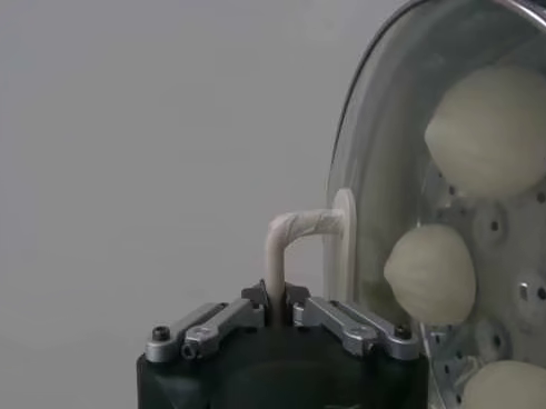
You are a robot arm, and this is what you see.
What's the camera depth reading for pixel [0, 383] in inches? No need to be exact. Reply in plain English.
I'd estimate 16 inches.
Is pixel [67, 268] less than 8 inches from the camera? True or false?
False.
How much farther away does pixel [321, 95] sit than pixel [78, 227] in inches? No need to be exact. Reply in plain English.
Pixel [321, 95] sits 3 inches further back.
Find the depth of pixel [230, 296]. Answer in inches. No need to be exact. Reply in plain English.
It's 19 inches away.
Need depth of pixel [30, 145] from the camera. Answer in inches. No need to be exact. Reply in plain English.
About 18 inches from the camera.
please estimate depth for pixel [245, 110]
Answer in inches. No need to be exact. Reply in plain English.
About 20 inches from the camera.
